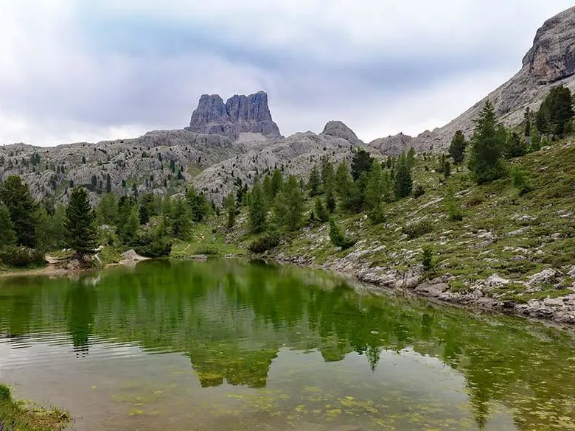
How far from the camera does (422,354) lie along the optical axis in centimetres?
2279

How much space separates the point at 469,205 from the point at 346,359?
52.5 meters

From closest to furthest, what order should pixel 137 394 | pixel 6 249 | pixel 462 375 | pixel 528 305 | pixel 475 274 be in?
1. pixel 137 394
2. pixel 462 375
3. pixel 528 305
4. pixel 475 274
5. pixel 6 249

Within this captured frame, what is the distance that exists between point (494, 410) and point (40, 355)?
2396cm

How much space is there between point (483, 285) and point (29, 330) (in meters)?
40.8

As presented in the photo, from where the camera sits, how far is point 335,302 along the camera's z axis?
40.2 m

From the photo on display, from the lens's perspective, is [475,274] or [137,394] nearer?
[137,394]

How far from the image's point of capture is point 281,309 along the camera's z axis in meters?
37.1

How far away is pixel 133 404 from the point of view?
1480cm

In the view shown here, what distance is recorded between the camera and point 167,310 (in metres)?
36.2

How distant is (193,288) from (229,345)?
96.6ft

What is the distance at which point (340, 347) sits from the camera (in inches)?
953

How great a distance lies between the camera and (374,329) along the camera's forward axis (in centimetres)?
2877

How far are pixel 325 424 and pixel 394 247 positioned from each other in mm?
51454

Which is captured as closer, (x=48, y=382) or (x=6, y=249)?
(x=48, y=382)

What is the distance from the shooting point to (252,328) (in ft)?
97.5

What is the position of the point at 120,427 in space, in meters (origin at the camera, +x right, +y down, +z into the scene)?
(-5.94, 7.55, 12.79)

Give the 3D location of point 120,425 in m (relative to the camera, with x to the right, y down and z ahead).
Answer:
(-6.03, 7.57, 12.96)

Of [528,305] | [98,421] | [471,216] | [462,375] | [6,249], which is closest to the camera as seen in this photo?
[98,421]

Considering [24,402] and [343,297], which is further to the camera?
[343,297]

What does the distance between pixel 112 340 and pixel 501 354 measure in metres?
25.1

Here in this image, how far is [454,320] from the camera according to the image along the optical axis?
31.1 meters

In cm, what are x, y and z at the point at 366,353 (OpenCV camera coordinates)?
(486, 853, 2286)
